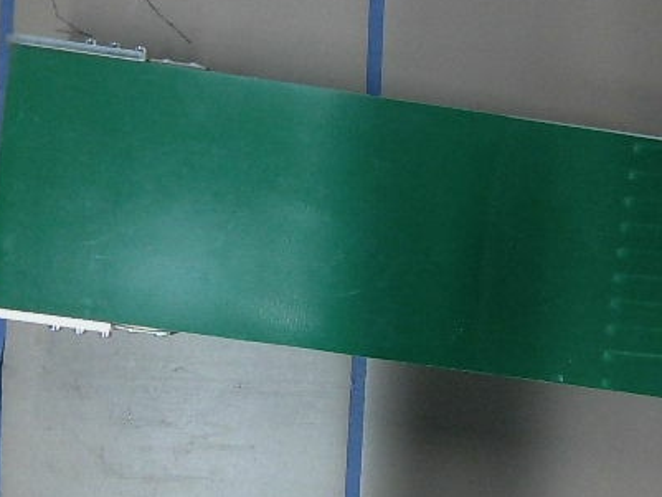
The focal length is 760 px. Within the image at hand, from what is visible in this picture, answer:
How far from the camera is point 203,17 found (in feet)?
1.69

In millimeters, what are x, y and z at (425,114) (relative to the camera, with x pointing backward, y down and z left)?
(-440, -77, -54)

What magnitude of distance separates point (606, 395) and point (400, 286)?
17.6 cm

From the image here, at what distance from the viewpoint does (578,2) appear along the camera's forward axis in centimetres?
50.3

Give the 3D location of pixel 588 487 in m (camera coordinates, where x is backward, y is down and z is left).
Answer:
(-0.502, 0.162, -0.174)

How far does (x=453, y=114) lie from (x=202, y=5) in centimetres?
19.1

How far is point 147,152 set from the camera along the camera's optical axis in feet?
1.47

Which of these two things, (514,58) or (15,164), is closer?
(15,164)

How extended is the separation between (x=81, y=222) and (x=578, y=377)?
299 mm

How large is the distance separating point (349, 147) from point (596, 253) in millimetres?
155

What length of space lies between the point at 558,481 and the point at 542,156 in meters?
0.22

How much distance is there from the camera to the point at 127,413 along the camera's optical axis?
51.8 centimetres

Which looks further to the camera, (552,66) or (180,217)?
(552,66)

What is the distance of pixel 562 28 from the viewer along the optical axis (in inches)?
19.82

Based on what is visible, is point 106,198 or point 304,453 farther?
point 304,453

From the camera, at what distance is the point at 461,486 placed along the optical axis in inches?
19.92

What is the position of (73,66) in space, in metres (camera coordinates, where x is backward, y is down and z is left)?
(-0.449, -0.103, 0.146)

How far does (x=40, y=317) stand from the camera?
450 millimetres

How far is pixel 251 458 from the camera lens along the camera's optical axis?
1.685 ft

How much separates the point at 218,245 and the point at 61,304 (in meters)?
0.10

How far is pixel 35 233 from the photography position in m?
0.45
